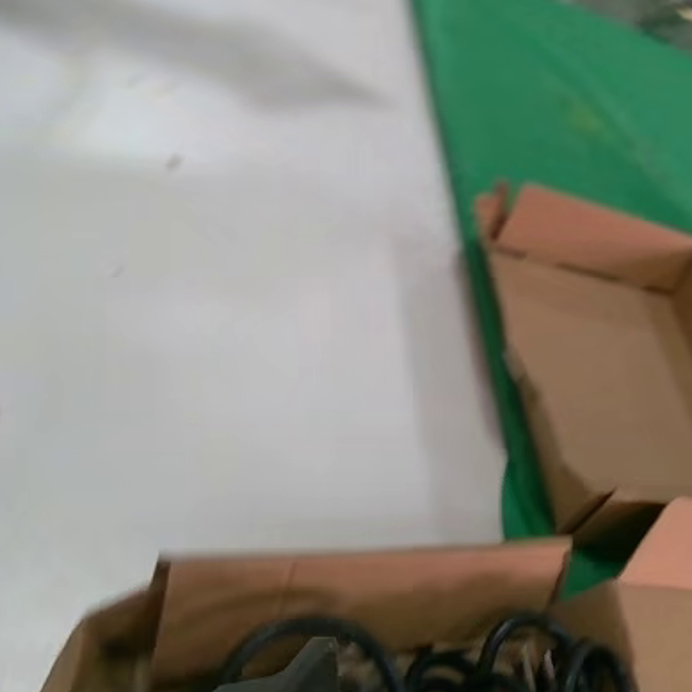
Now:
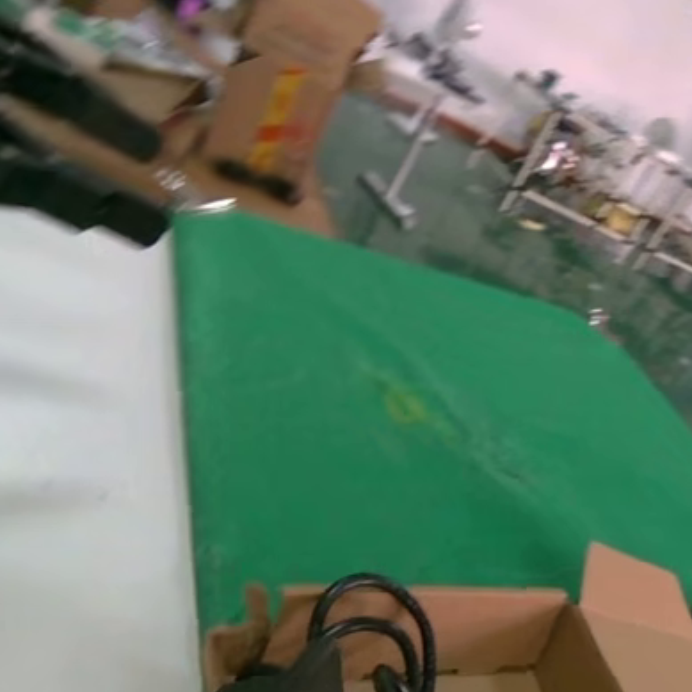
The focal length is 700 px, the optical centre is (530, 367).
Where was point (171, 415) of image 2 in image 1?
[425, 93]
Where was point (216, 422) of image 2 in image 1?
[455, 102]
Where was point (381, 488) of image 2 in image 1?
[569, 167]
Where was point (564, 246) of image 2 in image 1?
out of view
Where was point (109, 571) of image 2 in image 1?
[404, 174]
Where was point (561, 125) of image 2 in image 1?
out of view
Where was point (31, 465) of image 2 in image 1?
[349, 105]
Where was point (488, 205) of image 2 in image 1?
out of view
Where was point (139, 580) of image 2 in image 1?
[422, 184]
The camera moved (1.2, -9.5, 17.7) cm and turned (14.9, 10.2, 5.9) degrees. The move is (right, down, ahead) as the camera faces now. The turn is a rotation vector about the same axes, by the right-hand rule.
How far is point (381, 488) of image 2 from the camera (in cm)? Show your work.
Same point in image 1: (569, 167)
Lens distortion: small
With the camera's turn undone = (569, 167) rotated by (-14.9, -10.2, -5.9) degrees = (433, 357)
Shift in y = 357 - 488 = -131 px
Pixels from centre = 357 - 367 = -10 px
Depth = (focal length × move down - pixels from centre × move ahead) / shift = (700 × (-9.5) - (-10) × 17.7) / (-131) = (-6650 - (-177)) / (-131) = -6473 / (-131) = 49.4 cm
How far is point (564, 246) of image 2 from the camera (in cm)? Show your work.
Same point in image 1: out of view, so can't triangulate
Depth by eye ≈ 442.8 cm
